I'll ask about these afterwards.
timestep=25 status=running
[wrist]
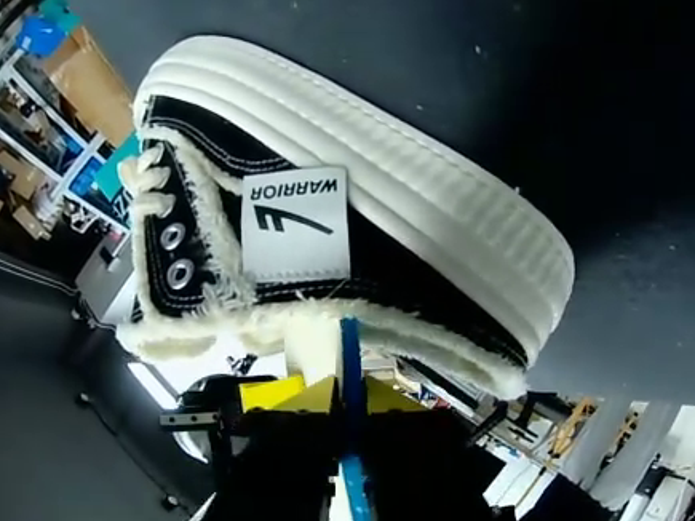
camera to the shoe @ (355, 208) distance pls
4.0 inches
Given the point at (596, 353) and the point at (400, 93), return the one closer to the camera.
The point at (400, 93)
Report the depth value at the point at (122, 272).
124.8 inches
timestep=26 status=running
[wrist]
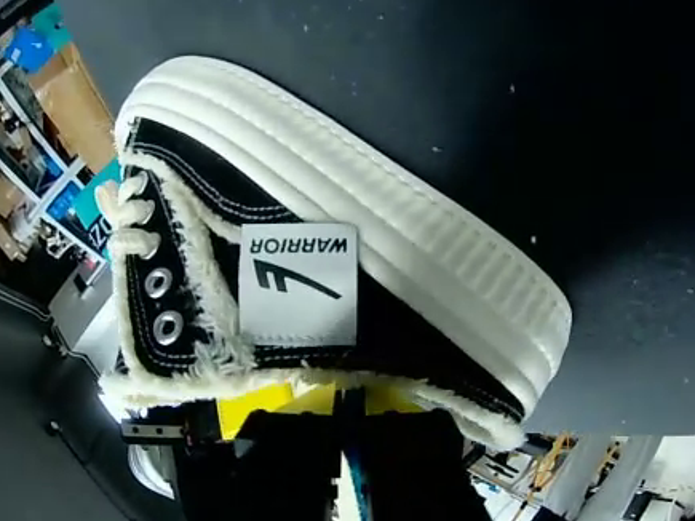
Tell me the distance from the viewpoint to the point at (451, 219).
3.7 inches
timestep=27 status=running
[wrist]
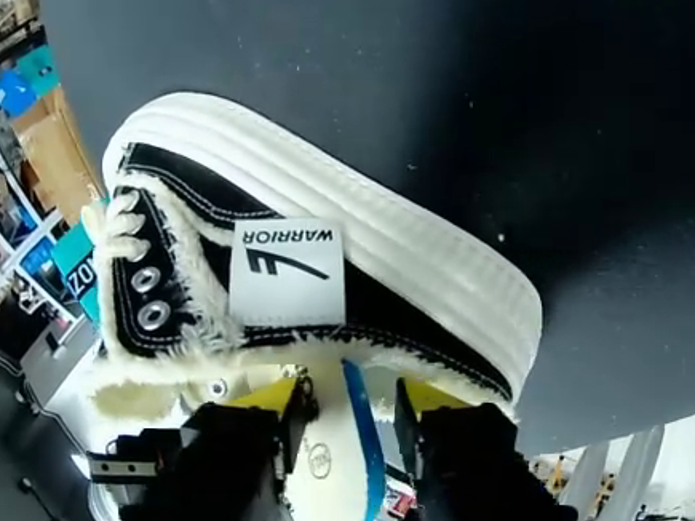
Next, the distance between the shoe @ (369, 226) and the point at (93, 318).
16.6 inches
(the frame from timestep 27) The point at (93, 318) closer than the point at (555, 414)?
Nope
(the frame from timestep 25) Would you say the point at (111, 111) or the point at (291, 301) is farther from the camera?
The point at (111, 111)
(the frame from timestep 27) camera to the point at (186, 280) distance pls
4.0 inches
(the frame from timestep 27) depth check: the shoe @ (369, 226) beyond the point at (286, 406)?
Yep
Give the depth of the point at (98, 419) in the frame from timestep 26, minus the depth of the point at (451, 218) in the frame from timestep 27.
96.2 inches
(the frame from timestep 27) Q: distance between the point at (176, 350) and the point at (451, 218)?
3.9 inches
